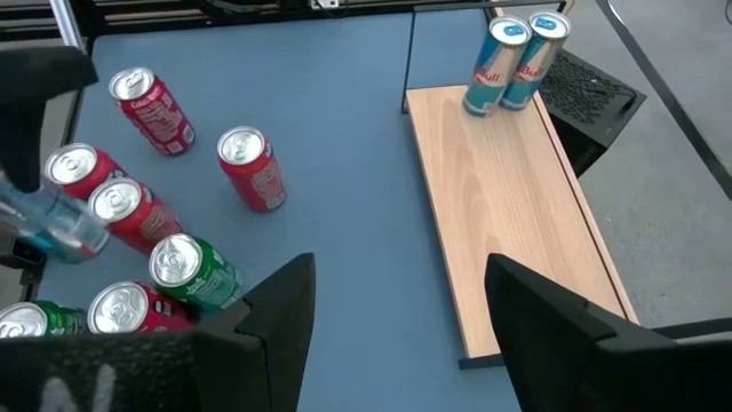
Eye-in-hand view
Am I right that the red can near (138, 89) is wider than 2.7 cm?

yes

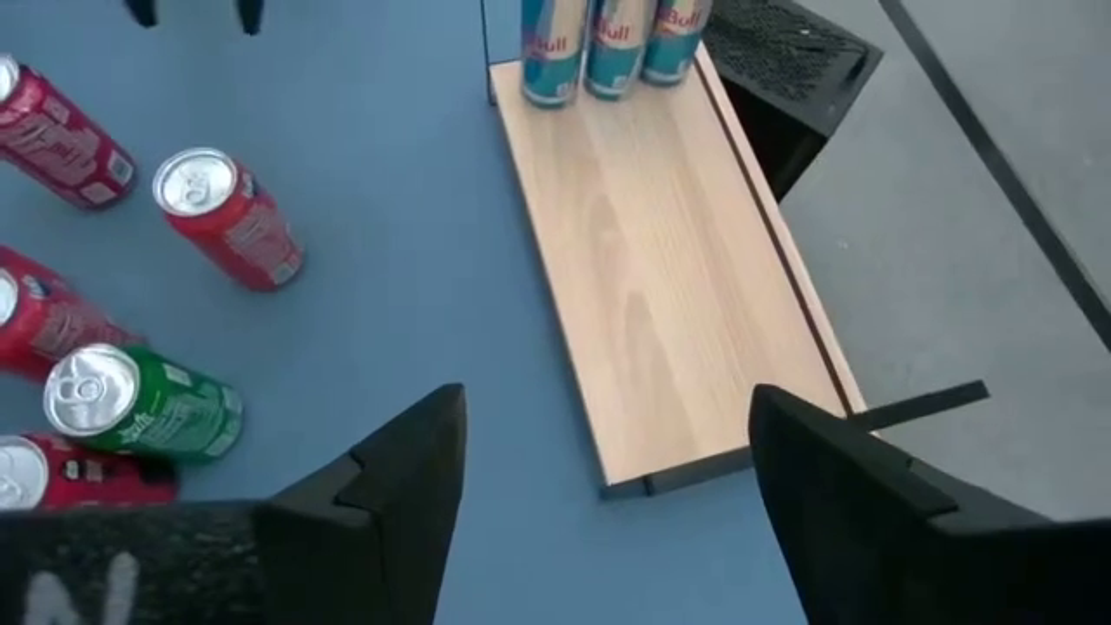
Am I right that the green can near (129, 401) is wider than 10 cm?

no

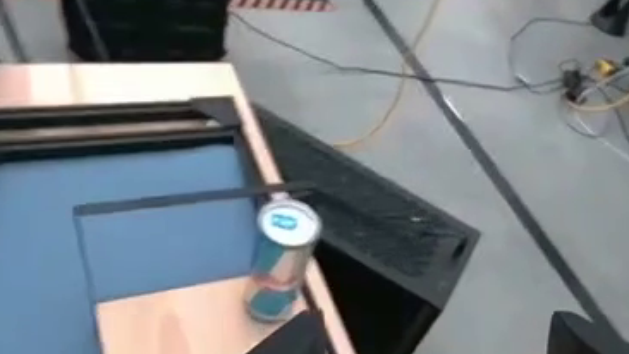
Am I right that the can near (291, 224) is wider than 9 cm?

no

